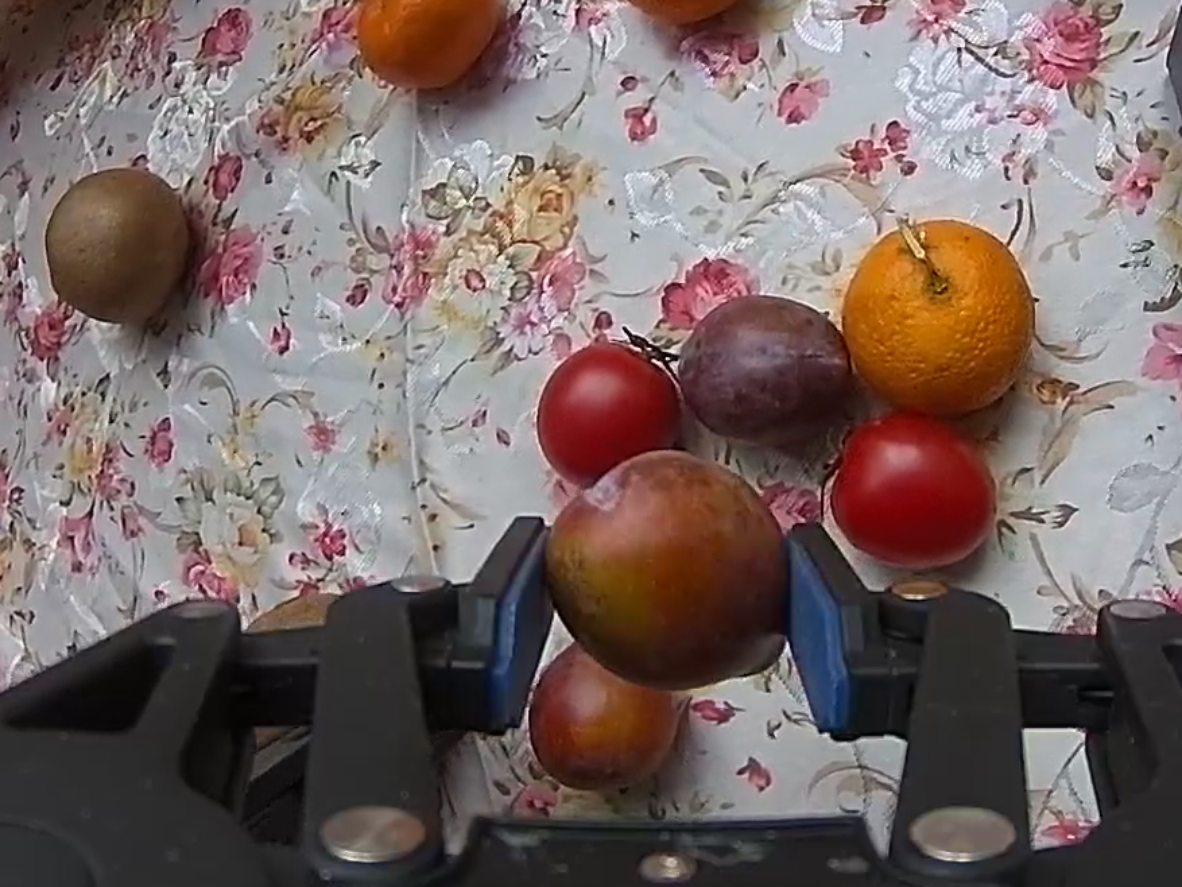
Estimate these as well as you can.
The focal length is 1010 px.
From what you can see, is the orange near x=934, y=308 narrow enough to fit between fingers opened to 8 centimetres? Yes or no?
=> Yes
Give the horizontal direction the orange near x=934, y=308 has to move in to be centred in the image.
=> Left
